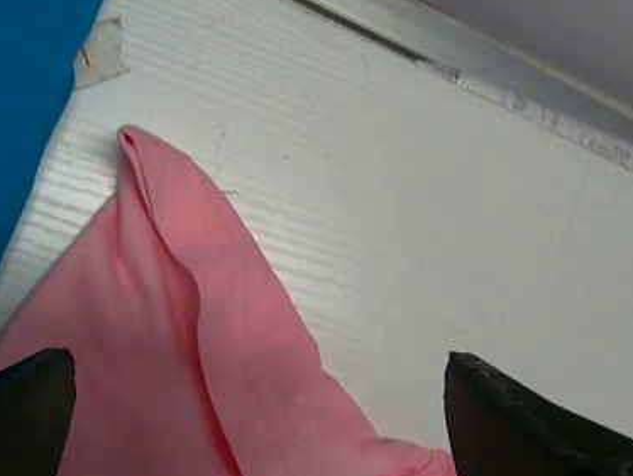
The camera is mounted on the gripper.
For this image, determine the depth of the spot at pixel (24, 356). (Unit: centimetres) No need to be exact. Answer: 23 cm.
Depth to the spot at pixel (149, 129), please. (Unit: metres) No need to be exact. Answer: 0.25 m.
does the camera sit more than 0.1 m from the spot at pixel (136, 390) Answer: Yes.
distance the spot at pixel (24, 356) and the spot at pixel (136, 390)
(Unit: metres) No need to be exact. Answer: 0.04 m.
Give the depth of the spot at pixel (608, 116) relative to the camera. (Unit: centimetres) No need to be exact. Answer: 34 cm.
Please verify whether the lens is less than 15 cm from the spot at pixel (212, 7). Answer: No.
